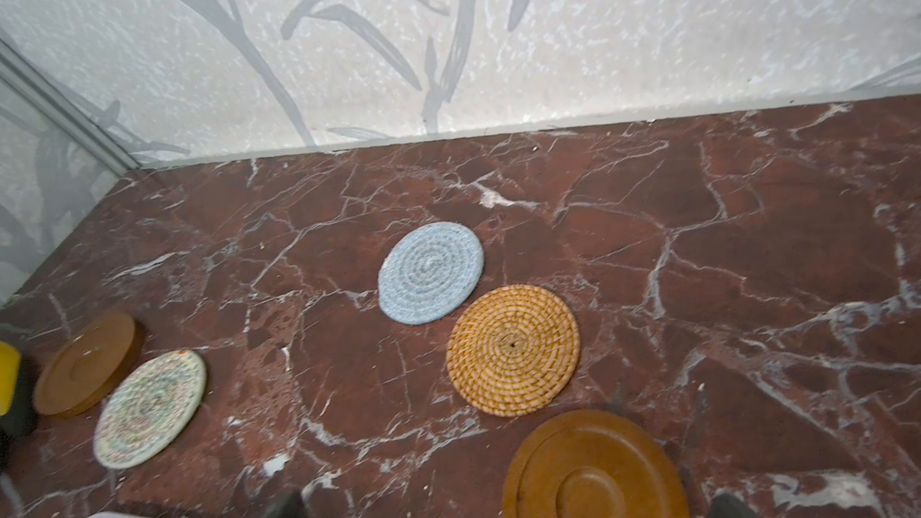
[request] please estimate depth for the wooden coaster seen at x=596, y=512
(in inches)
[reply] about 9.7 inches
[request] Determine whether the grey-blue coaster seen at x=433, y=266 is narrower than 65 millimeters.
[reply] no
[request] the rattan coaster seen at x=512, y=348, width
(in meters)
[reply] about 0.106 meters
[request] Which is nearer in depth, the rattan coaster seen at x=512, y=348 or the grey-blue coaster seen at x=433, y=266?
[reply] the rattan coaster
